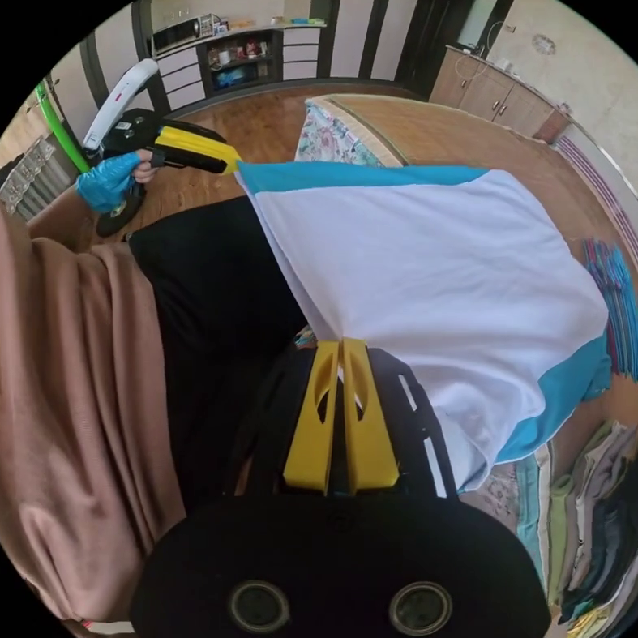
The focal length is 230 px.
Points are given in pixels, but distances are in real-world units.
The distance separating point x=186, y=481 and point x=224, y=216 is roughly 26 cm.
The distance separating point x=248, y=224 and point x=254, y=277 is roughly 6 cm.
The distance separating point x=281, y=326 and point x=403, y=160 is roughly 47 cm.
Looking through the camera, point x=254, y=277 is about 23 cm away.
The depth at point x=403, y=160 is 42 cm.
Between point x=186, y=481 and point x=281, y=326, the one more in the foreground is point x=186, y=481.
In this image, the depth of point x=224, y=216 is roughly 24 cm.
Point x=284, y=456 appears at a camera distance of 6 cm.
